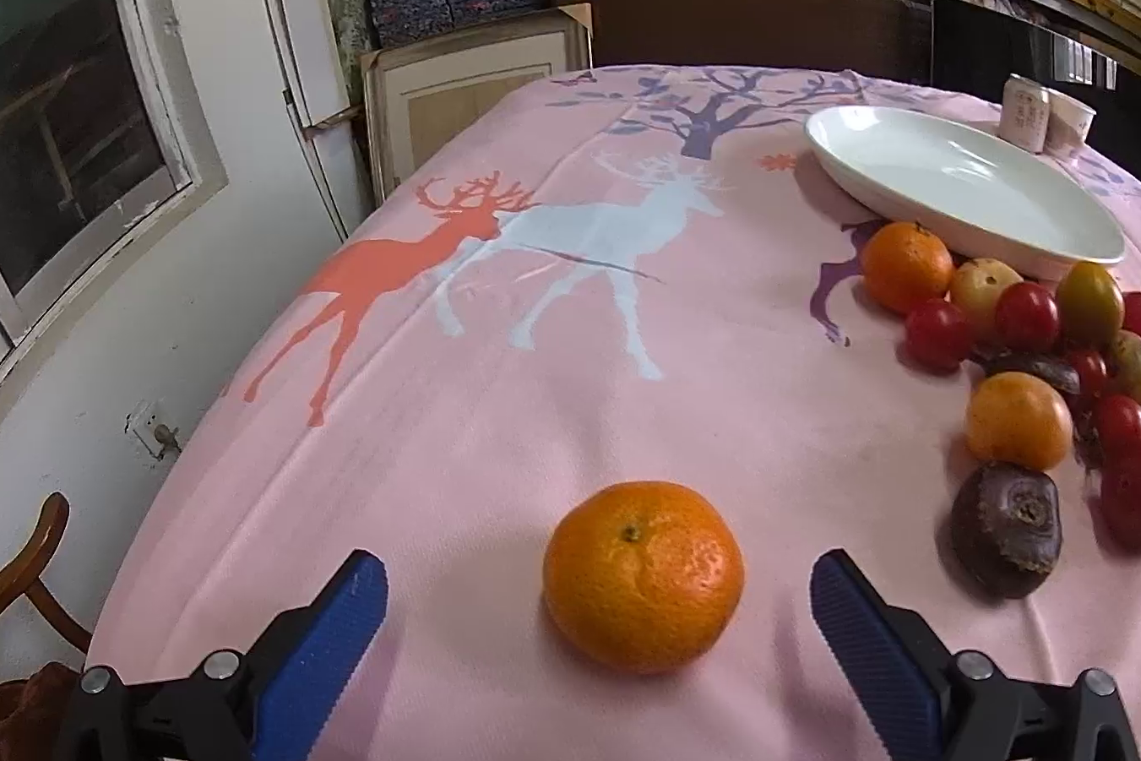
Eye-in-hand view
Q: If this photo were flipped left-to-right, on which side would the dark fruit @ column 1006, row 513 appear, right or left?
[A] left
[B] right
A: [A] left
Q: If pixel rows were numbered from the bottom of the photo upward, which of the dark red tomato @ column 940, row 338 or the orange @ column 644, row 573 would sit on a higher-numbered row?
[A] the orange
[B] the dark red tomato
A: [B] the dark red tomato
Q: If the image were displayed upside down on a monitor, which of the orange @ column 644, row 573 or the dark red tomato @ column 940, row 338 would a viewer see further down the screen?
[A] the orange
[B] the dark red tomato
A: [B] the dark red tomato
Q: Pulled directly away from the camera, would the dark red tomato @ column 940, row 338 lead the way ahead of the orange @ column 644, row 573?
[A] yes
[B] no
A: [A] yes
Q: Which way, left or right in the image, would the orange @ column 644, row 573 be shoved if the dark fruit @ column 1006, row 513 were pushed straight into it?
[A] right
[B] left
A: [B] left
